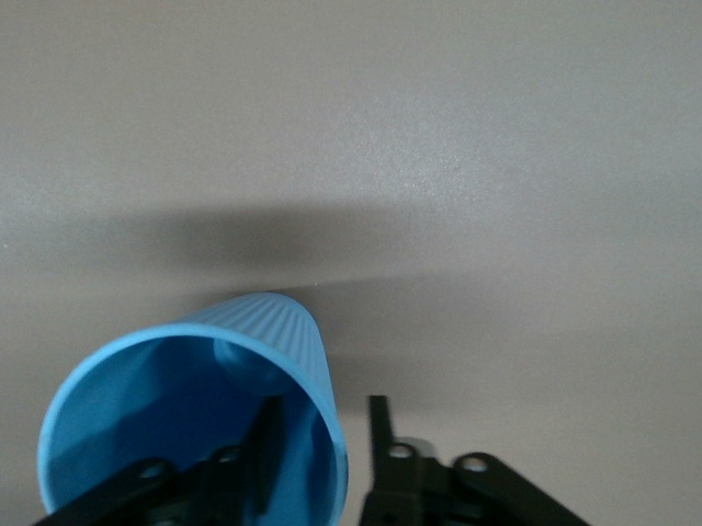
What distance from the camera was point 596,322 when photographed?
0.721 ft

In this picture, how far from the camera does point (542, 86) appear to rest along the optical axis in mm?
201

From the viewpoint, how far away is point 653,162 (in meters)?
0.207

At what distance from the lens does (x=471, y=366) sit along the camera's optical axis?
22.4 centimetres

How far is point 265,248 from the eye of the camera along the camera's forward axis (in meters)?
0.213

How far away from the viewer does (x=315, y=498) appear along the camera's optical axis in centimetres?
14.2

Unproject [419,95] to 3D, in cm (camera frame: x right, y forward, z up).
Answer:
(3.1, 20.1, 8.0)

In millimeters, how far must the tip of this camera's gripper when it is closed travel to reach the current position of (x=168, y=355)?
72

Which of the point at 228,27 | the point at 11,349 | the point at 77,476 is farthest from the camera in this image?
the point at 11,349

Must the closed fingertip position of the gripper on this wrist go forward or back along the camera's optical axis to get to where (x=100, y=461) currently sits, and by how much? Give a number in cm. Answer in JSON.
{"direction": "back", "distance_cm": 2.8}

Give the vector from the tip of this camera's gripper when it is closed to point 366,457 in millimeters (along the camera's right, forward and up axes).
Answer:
(18, 69, -46)

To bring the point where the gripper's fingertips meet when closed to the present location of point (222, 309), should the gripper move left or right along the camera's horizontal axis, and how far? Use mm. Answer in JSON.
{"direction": "left", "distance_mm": 41}

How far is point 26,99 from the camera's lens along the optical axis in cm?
20.0

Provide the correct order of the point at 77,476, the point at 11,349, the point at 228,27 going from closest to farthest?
the point at 77,476 < the point at 228,27 < the point at 11,349

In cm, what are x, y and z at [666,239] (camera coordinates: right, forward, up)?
(15.8, 21.3, 1.3)

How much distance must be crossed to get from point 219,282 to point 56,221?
0.282 ft

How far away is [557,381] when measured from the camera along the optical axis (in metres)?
0.225

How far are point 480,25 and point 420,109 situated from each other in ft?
0.153

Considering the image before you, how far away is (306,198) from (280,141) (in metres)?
0.030

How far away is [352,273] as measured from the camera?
21.5 cm

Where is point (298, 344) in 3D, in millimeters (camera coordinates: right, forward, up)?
(-19, 143, -27)

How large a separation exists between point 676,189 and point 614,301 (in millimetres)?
63

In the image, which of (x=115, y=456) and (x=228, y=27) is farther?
(x=228, y=27)

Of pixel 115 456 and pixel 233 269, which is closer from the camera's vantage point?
pixel 115 456

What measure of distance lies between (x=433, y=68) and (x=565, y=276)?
122 millimetres

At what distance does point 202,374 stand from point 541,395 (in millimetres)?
176

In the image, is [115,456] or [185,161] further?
[185,161]
